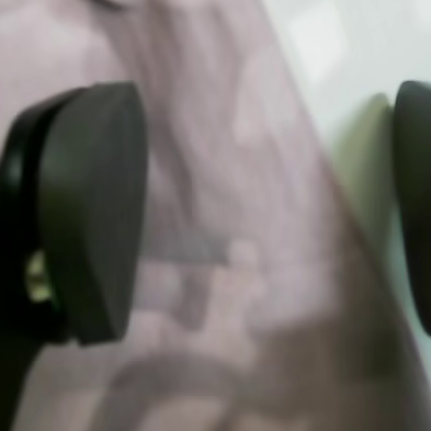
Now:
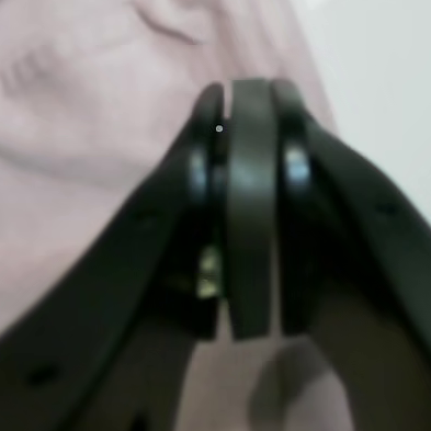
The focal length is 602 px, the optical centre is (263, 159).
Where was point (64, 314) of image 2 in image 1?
on the gripper
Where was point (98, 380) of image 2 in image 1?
on the gripper
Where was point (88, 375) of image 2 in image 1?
on the gripper
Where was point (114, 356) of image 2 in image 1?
on the gripper
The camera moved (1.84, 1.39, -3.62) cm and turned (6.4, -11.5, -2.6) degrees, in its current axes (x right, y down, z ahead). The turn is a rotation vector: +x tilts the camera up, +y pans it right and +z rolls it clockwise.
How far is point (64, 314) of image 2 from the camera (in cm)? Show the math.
In image 1: it moves with the camera, so can't triangulate
Estimated depth ≈ 6.7 cm
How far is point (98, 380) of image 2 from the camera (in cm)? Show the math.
In image 1: it moves with the camera, so can't triangulate
Estimated depth ≈ 5.8 cm
